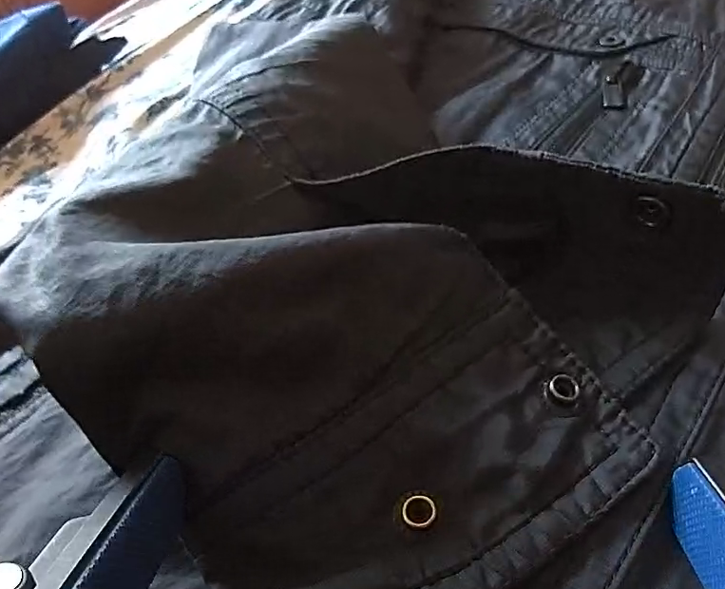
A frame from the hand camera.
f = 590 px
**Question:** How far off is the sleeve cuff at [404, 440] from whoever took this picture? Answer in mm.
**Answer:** 106 mm

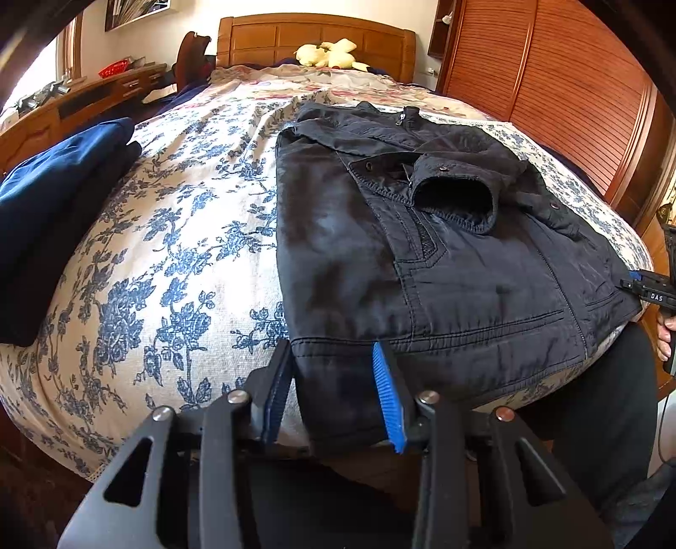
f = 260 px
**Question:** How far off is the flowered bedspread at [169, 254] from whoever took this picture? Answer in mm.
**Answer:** 160 mm

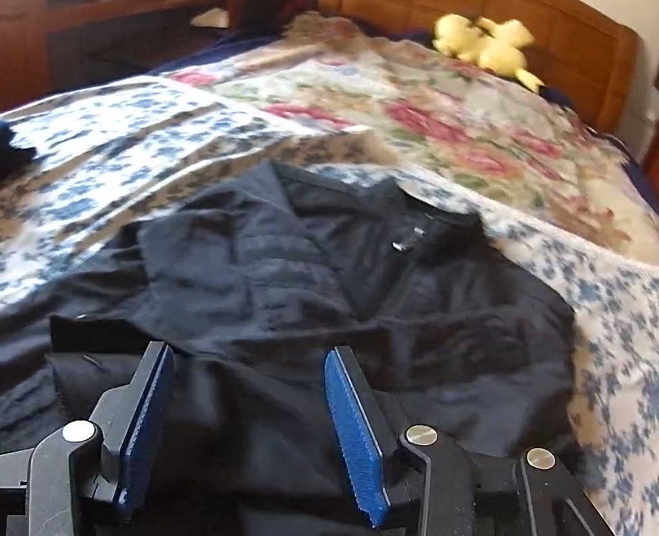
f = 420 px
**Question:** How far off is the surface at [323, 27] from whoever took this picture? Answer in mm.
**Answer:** 1417 mm

